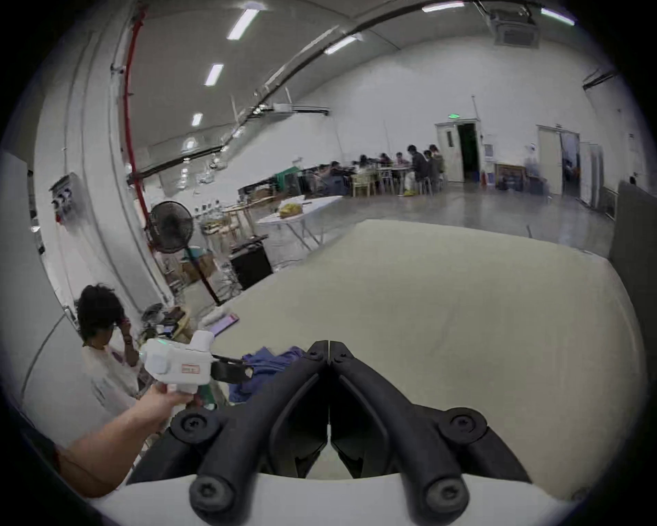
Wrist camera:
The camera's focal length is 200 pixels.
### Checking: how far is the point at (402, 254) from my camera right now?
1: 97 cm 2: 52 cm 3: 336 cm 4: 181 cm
1

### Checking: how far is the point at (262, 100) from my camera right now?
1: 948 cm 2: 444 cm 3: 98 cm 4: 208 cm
2

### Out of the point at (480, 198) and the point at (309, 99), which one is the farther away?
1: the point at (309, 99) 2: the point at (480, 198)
1

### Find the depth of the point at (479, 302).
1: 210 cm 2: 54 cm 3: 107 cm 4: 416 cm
2

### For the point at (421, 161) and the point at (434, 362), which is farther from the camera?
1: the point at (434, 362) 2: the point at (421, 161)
2

